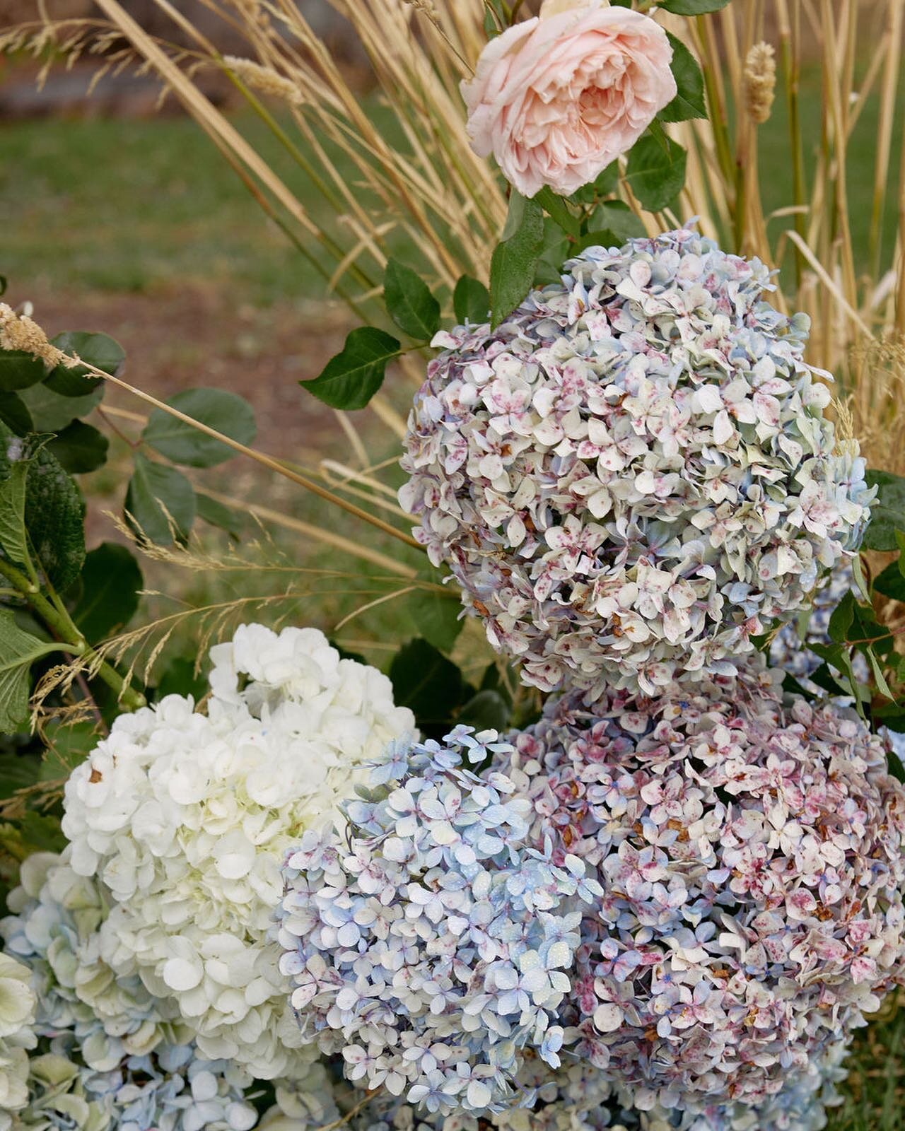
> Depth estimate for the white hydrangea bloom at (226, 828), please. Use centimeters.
Roughly 79.2 cm.
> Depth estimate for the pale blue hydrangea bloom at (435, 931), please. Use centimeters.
Roughly 74.8 cm.
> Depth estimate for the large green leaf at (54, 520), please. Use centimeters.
Roughly 84.7 cm.
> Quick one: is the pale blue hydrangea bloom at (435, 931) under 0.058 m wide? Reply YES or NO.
NO.
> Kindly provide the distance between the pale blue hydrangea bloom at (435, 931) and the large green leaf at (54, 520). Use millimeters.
Roughly 263 mm.
